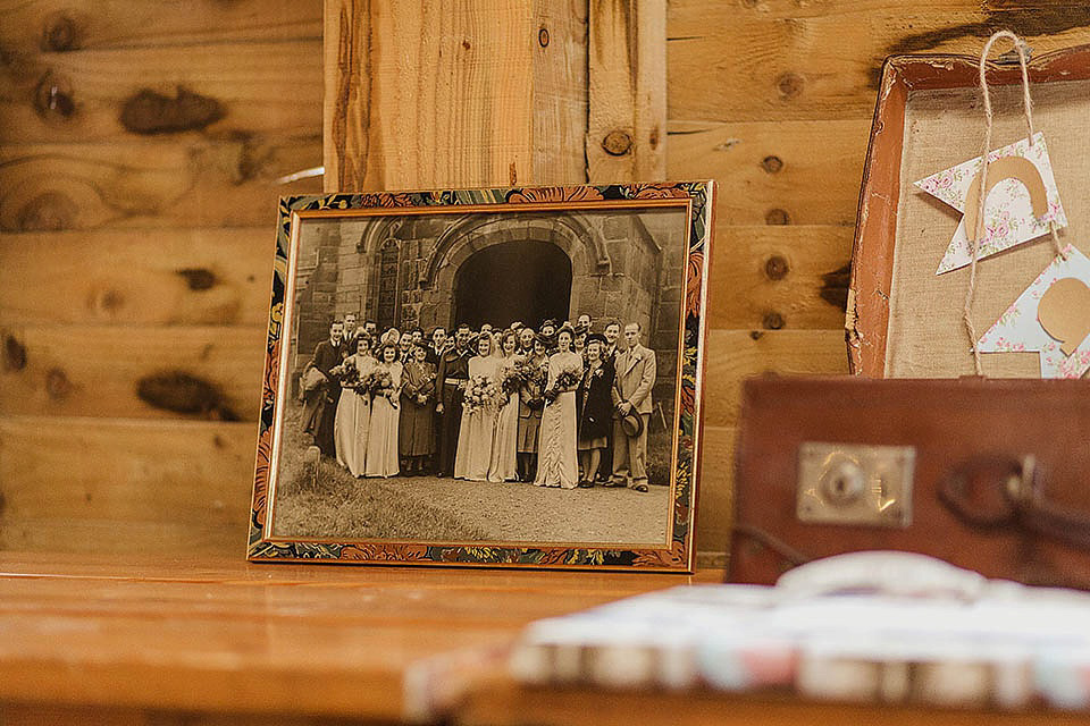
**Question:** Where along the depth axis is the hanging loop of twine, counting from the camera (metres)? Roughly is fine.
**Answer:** Roughly 1.2 metres from the viewpoint.

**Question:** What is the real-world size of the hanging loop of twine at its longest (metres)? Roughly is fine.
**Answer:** Maybe 0.2 metres.

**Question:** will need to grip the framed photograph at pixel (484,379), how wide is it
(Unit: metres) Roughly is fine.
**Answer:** It measures about 0.3 metres.

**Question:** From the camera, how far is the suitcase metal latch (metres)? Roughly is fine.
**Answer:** Maybe 1.0 metres.

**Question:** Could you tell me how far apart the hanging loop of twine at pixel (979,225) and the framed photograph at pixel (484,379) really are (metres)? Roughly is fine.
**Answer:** ~0.3 metres

